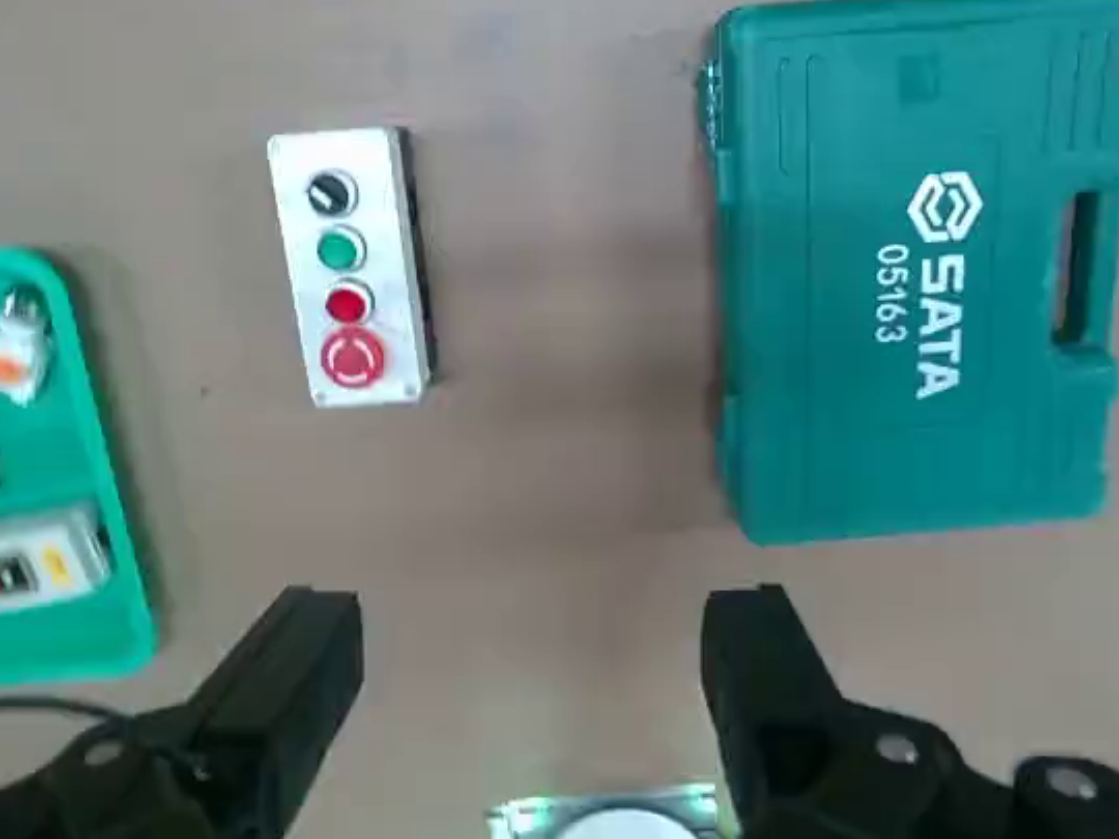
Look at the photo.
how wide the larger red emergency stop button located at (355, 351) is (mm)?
36 mm

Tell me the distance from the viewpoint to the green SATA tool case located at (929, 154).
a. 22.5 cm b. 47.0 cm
b

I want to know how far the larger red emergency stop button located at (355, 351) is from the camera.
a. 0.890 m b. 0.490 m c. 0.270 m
b

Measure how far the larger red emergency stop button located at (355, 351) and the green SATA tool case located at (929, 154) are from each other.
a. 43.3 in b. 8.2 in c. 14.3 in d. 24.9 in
c

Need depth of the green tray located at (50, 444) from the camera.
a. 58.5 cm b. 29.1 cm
a

